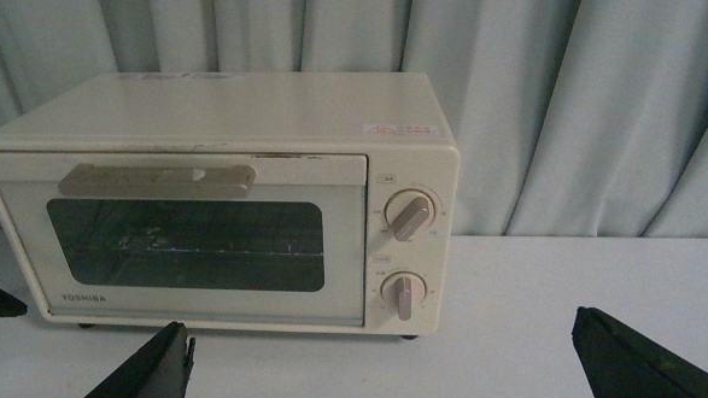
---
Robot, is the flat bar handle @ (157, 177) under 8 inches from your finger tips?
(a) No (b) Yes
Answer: (a) No
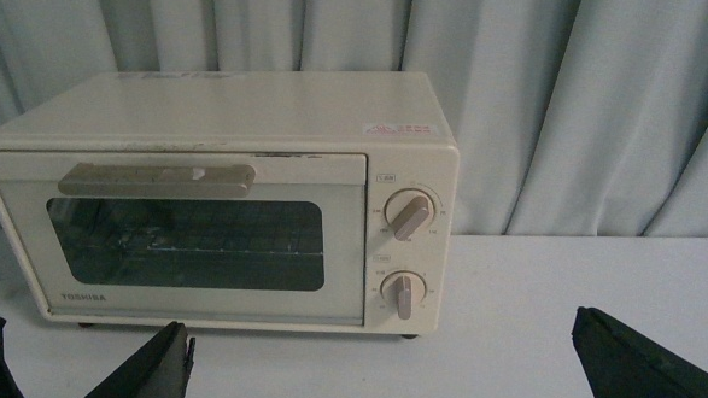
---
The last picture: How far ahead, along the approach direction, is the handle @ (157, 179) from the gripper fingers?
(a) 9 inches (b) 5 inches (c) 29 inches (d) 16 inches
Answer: (a) 9 inches
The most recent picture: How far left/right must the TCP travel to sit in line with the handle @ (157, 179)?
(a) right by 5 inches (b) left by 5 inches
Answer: (b) left by 5 inches
